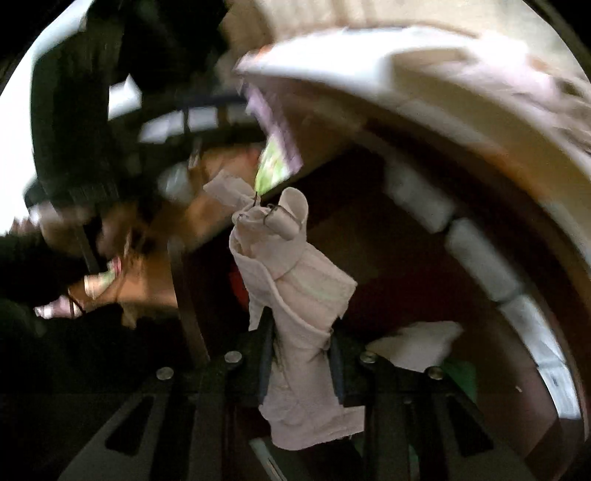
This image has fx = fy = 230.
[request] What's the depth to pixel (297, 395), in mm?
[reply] 100
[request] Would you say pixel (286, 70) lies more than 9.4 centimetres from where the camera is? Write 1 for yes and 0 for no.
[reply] 1
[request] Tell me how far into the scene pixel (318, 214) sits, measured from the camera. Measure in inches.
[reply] 10.5
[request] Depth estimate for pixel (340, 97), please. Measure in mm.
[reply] 139
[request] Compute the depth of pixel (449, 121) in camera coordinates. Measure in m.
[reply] 0.082
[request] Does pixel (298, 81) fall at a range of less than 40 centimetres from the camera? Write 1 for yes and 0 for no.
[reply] 1
